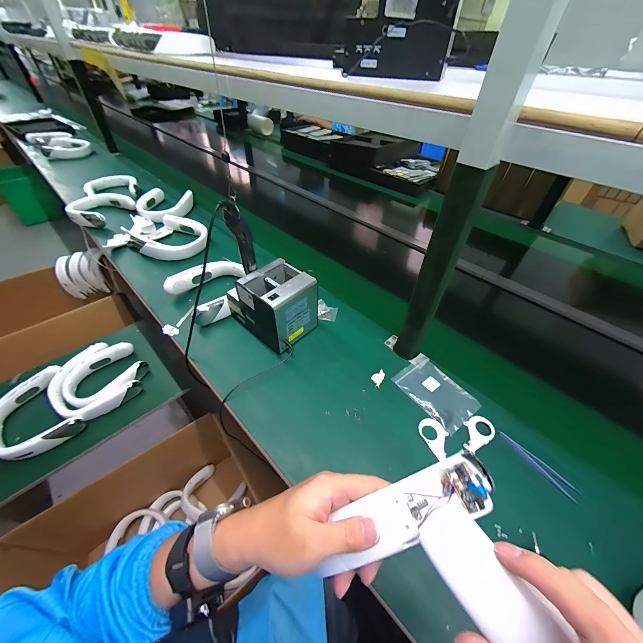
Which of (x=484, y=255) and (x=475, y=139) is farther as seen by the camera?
(x=484, y=255)

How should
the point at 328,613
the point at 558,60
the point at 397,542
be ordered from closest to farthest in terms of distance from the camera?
the point at 397,542
the point at 328,613
the point at 558,60

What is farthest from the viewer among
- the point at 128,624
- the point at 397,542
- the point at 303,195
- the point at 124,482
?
the point at 303,195

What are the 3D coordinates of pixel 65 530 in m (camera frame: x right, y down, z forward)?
(-0.719, 0.585, 0.781)

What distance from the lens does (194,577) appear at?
0.25 metres

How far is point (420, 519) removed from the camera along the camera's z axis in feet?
0.73

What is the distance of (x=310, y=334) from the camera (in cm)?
67.4

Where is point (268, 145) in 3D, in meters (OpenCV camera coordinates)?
(-0.406, -1.358, 2.150)

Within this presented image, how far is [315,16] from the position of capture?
3.642 ft

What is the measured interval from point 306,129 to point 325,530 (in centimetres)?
234.3

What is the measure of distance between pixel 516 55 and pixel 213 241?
3.396 ft

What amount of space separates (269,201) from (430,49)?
2003 mm

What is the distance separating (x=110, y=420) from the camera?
79.7 cm

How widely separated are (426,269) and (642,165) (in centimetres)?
25.1

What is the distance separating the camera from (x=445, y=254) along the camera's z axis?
1.437ft

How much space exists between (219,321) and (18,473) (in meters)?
0.61

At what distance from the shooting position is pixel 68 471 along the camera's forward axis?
97.6 centimetres

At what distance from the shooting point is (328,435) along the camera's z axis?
50.9 centimetres

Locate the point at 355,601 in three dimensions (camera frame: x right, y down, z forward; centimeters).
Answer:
(5.8, 48.5, 48.2)

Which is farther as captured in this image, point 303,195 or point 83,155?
point 303,195

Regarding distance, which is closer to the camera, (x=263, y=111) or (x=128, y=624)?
(x=128, y=624)

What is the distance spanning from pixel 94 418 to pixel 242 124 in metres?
2.53

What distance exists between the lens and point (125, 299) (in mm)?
1350
